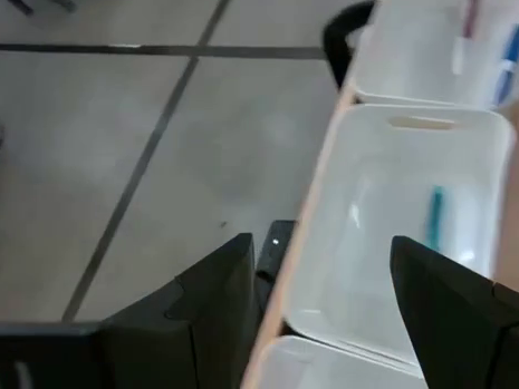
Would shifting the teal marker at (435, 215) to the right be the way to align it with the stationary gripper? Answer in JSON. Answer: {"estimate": false}
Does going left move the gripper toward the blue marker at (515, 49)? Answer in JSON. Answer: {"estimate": false}
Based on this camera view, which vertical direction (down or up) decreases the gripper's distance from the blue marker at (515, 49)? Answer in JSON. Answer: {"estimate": "up"}
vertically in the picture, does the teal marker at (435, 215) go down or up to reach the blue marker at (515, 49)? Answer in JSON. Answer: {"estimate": "up"}
